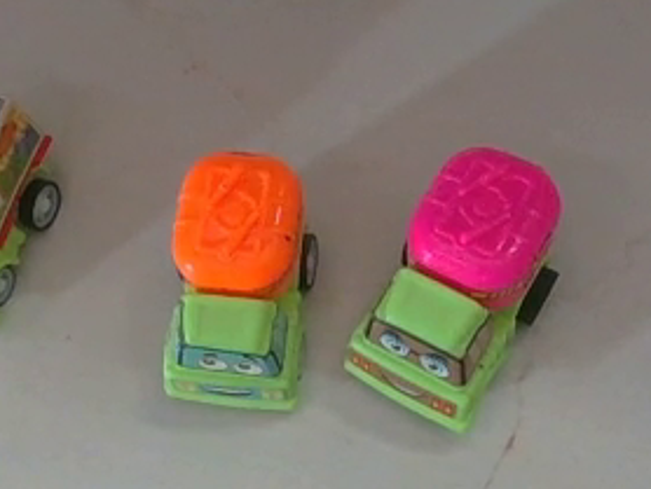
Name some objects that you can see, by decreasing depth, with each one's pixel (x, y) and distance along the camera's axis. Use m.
- orange and green toy truck: [244, 256], 0.181 m
- pink and green toy truck: [474, 270], 0.173 m

